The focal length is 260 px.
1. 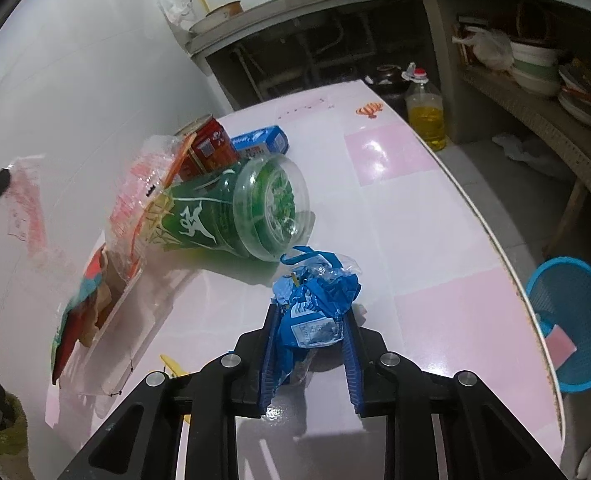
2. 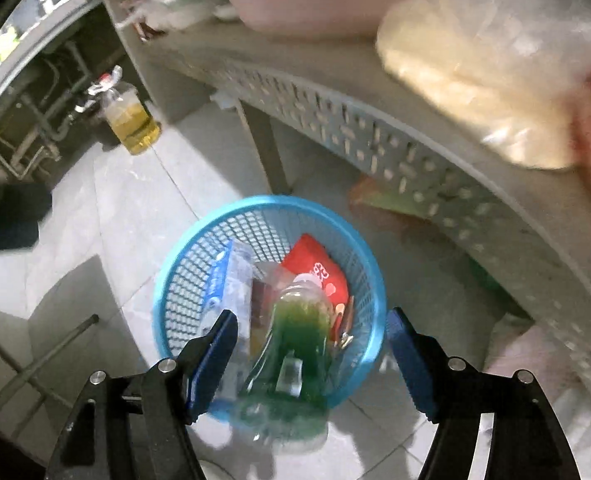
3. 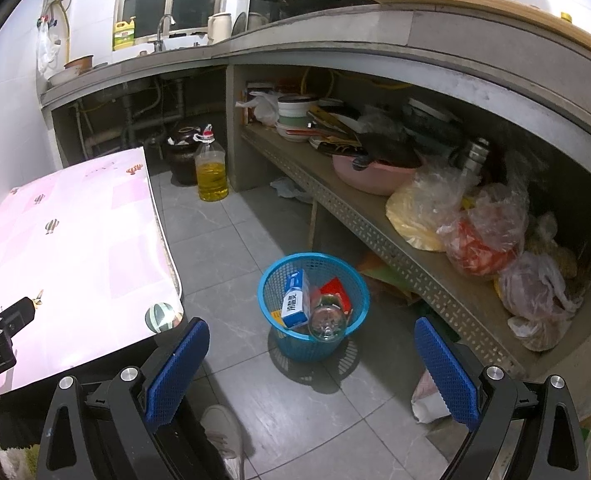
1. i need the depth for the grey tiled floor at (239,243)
1.022 m
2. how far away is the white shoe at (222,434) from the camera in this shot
0.424 m
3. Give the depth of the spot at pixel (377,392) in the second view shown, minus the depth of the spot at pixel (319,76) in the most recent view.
-0.732 m
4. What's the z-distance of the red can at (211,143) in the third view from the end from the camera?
0.216 m
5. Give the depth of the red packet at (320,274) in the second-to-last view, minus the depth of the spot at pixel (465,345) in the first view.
0.222 m
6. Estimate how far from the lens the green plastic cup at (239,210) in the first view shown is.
0.145 m
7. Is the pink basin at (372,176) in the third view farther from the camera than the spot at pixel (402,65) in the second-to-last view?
yes
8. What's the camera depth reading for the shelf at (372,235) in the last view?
0.529 m
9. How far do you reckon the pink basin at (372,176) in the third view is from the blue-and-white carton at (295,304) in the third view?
0.335 m
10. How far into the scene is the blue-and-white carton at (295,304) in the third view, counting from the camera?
0.502 m
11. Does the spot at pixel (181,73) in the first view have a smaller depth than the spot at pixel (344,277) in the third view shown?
no
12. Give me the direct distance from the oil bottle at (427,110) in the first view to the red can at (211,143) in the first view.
0.958 m
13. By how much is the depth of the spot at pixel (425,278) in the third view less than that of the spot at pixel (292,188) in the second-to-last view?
0.182 m
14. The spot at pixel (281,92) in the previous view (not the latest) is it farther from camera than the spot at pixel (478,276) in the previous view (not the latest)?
no
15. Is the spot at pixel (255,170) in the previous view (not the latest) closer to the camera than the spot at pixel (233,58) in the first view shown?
yes
